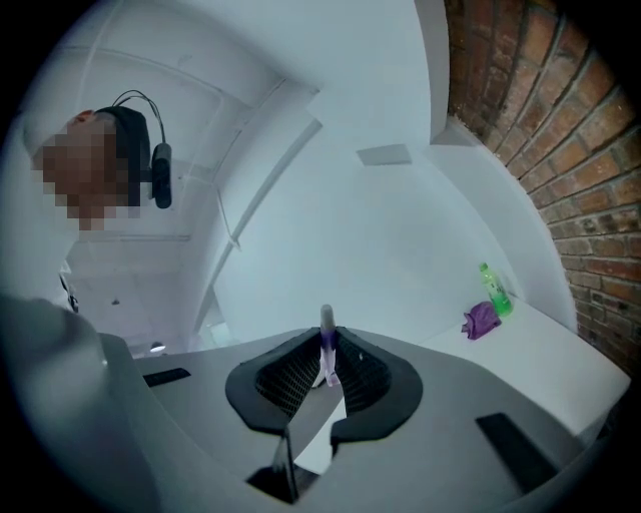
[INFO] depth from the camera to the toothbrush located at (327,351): 10 cm
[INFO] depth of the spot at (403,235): 59 cm
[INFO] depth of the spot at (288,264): 92 cm
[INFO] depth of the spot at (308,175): 83 cm
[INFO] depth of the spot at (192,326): 248 cm
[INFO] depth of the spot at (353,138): 54 cm
